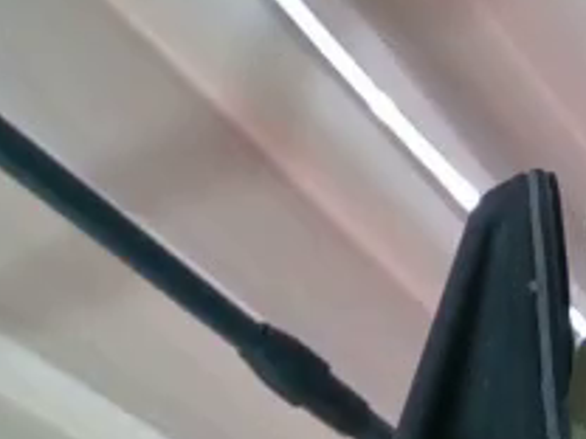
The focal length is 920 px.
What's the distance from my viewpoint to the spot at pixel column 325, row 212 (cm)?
83.5
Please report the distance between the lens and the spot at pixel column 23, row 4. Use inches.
28.3
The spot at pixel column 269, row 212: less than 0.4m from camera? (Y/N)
N.
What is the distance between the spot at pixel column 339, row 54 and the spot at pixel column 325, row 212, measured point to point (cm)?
16.4
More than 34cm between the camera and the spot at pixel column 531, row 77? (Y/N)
Y.
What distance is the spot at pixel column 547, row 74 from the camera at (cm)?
75.5
